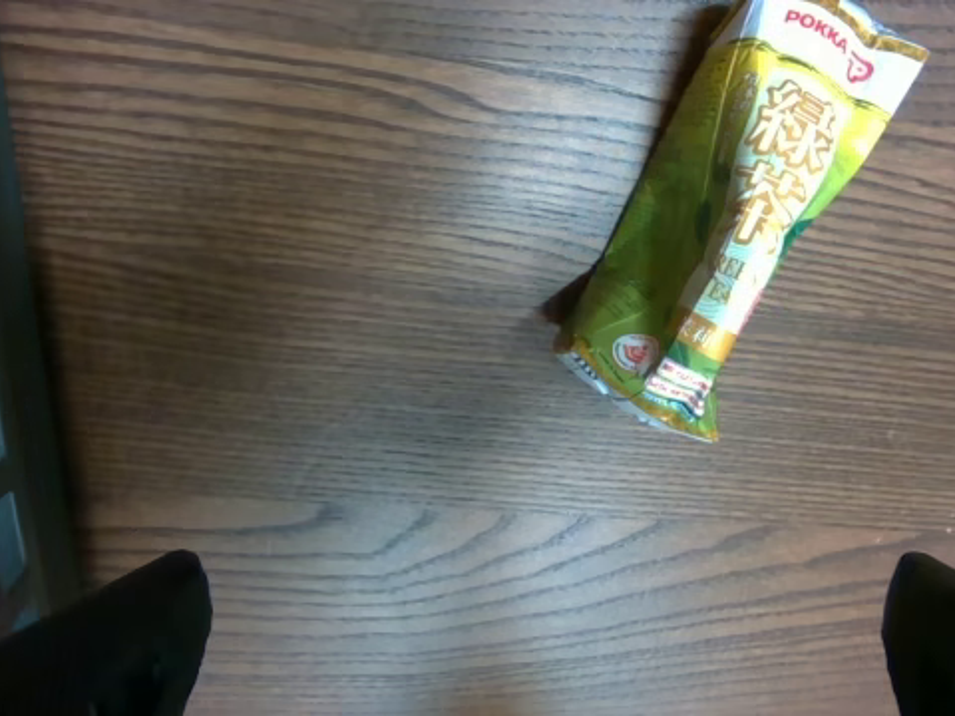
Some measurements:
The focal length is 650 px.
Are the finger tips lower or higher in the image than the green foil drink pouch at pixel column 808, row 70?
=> Lower.
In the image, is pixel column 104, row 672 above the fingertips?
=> No.
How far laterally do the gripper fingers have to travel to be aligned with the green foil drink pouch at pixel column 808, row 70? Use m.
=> Right by 0.074 meters.
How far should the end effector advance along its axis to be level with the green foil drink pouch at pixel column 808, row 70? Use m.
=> 0.119 meters.
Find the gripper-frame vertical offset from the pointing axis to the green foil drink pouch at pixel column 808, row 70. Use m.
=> Up by 0.066 meters.
